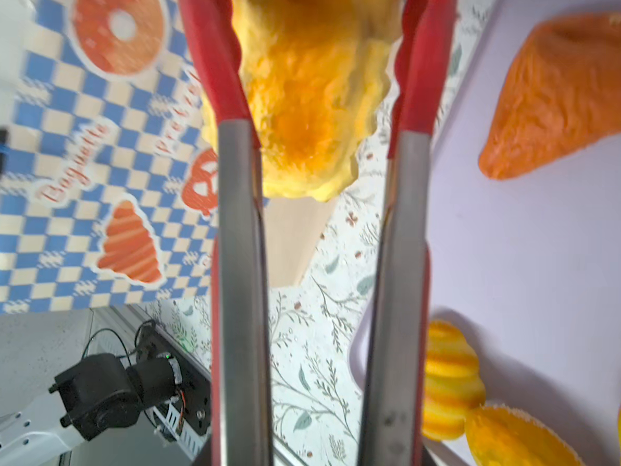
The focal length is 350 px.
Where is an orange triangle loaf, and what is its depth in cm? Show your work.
Position in the image: (601, 71)
Edges: (567, 16), (618, 133)
Size in the image = sqrt((618 - 567)^2 + (133 - 16)^2) = 128 px
Real size: about 8.9 cm
Depth = focal length * real size / size in the image = 350 * 8.9 / 128 = 24.3 cm
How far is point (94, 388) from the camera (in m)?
0.43
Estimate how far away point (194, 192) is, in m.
0.24
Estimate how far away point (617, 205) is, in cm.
24.7
